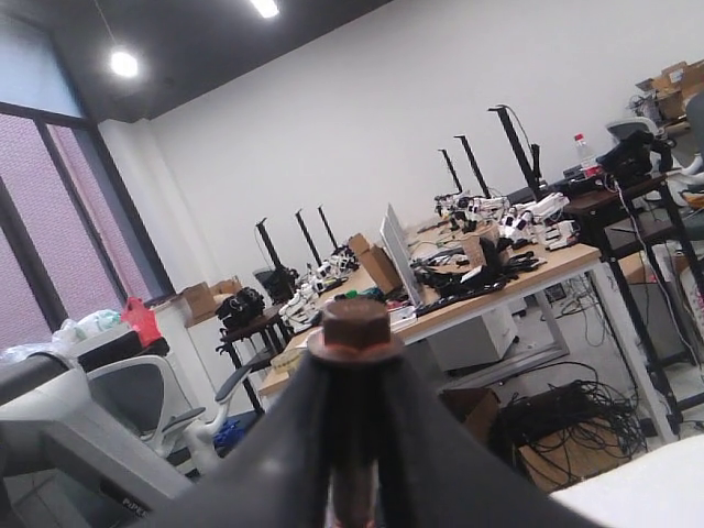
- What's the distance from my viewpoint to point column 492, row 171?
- Somewhere near 4.73m.
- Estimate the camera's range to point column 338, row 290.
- It's 3.04m away.
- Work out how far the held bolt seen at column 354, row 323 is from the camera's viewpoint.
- Its depth is about 0.10m.
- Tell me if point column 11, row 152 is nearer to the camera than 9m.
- Yes.
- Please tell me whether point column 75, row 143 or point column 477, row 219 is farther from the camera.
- Point column 75, row 143 is more distant.
